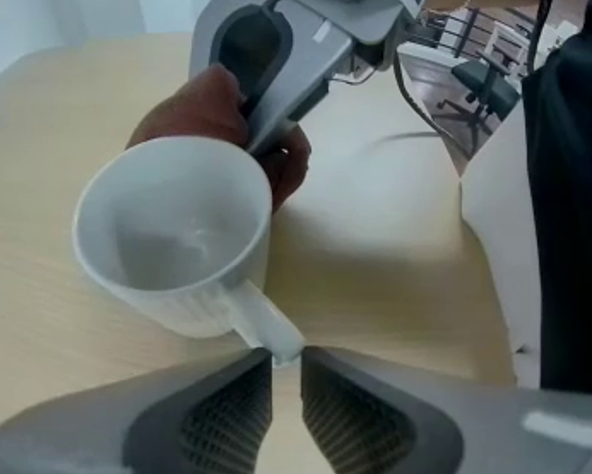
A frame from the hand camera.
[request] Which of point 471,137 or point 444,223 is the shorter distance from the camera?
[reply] Point 444,223.
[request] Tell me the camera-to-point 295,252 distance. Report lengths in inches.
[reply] 7.9 inches.
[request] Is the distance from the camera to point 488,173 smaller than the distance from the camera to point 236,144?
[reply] No.
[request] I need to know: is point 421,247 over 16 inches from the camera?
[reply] No.
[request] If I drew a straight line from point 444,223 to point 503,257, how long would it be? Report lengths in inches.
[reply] 2.5 inches.
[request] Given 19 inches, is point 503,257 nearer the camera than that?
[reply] Yes.
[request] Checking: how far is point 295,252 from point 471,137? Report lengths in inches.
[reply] 80.1 inches.
